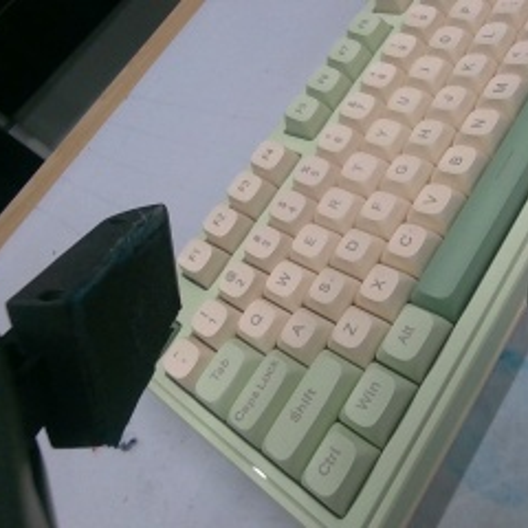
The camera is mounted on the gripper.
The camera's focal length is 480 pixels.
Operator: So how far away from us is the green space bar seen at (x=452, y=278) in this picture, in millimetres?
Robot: It's 160 millimetres away.
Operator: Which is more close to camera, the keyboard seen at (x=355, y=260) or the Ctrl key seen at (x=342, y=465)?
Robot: It looks like the Ctrl key is nearer.
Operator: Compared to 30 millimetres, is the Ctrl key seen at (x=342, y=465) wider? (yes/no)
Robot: no
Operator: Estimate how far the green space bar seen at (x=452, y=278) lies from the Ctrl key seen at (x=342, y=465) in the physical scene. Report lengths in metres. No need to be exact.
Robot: That's roughly 0.07 metres.
